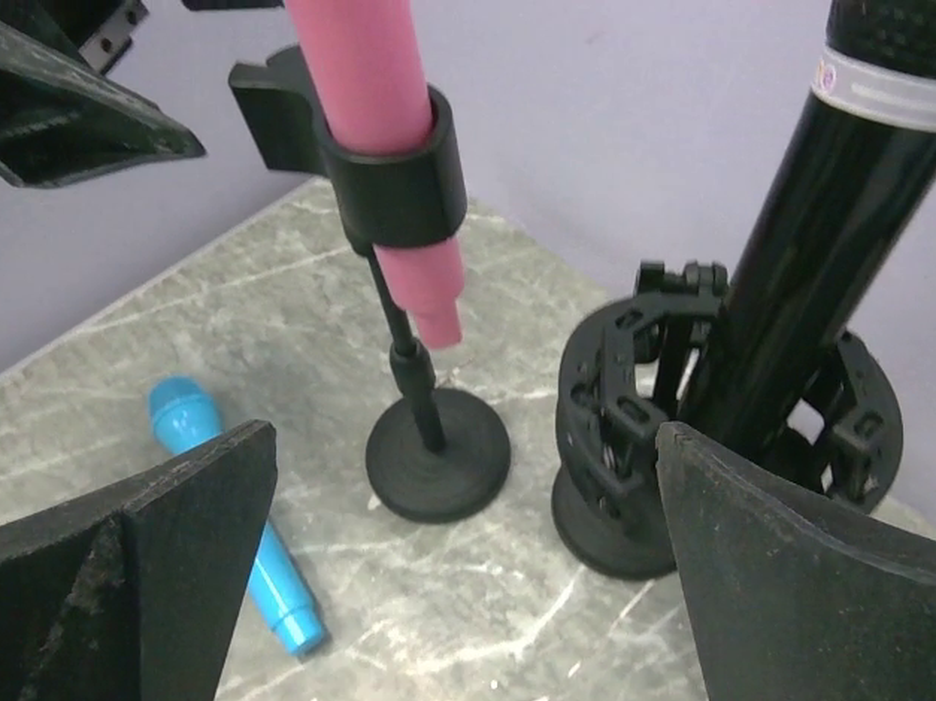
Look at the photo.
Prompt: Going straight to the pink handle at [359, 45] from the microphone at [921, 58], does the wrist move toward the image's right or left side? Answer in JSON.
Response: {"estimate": "left"}

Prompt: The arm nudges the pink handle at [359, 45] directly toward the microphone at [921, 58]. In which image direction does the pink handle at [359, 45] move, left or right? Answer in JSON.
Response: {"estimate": "right"}

